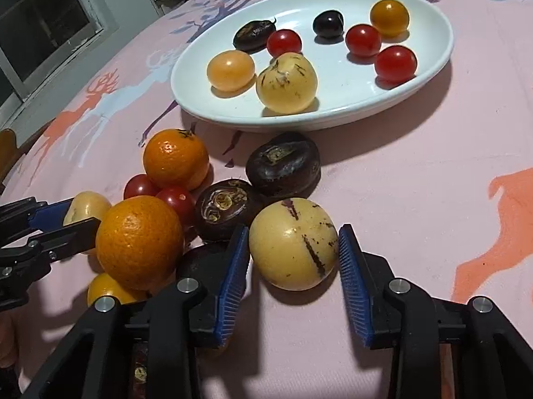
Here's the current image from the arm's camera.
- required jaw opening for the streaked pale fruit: 3.7 cm
